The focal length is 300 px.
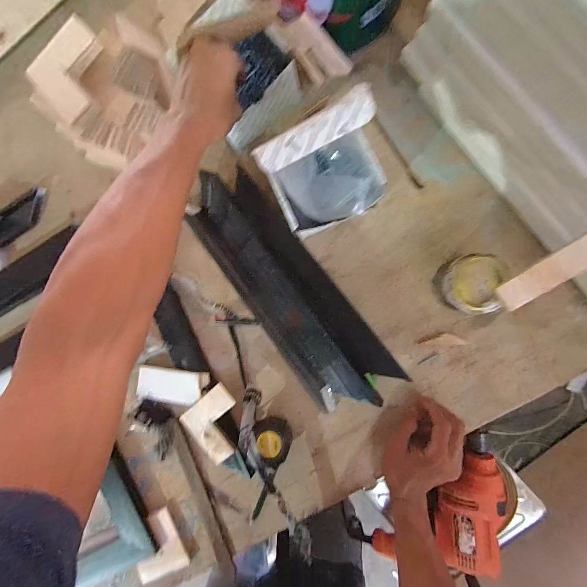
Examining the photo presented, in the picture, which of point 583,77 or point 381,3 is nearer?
point 583,77

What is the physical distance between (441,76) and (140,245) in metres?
0.396

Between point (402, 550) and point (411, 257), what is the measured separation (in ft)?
1.243

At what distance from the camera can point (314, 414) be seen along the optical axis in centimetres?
44.6

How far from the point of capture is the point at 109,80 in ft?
1.239

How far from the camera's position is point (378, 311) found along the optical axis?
43.7 centimetres

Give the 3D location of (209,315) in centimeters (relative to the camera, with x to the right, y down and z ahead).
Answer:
(-13.0, 3.4, 46.9)

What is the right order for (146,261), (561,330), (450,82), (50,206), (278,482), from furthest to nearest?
(50,206)
(278,482)
(561,330)
(450,82)
(146,261)

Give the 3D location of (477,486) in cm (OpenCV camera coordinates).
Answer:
(28.2, 29.7, 46.5)

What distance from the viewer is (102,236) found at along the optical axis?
0.225 meters

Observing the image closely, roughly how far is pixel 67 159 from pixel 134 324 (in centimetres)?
45.5

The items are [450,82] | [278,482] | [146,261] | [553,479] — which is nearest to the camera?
[146,261]

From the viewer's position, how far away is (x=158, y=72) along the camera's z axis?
1.461 feet

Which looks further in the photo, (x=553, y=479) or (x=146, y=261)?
(x=553, y=479)

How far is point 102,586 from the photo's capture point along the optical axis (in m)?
0.510

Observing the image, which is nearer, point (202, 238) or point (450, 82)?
point (450, 82)

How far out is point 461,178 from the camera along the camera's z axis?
418mm

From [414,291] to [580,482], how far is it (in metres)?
1.018

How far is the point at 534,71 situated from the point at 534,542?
1.187m

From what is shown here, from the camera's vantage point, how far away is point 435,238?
1.372 feet

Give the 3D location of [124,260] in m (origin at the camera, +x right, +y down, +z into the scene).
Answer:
(-0.125, -0.024, 0.223)

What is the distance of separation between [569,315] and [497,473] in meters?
0.265

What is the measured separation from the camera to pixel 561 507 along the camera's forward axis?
89.1cm
